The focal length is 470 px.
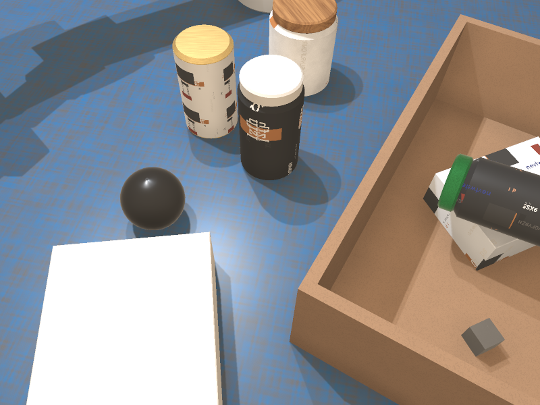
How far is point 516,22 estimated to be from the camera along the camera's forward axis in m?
0.738

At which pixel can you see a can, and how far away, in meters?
[206, 79], 0.506 meters

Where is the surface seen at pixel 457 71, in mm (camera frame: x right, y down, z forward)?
(235, -164, 586)

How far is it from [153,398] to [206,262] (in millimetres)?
120

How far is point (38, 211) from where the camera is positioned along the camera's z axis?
52.1cm

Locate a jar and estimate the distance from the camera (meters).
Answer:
(494, 197), 0.413 meters

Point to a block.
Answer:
[482,337]

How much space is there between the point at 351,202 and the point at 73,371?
0.850ft

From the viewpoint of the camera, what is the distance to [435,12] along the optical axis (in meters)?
0.750

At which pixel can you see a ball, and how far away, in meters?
[152, 198], 0.460 meters

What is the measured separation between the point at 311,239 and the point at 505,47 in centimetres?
31.3

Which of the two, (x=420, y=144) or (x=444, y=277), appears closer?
(x=444, y=277)

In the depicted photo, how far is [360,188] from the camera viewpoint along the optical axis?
1.303 feet

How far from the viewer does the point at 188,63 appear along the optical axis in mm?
491

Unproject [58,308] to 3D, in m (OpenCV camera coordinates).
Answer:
(-0.179, 0.090, 0.396)

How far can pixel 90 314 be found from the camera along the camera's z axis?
15.48 inches

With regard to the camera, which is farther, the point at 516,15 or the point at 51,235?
the point at 516,15

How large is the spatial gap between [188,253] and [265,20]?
452mm

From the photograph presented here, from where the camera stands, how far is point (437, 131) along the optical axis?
1.960 ft

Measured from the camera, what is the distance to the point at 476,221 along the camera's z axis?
0.437 metres

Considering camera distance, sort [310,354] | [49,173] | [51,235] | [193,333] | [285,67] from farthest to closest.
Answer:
[49,173]
[51,235]
[285,67]
[310,354]
[193,333]
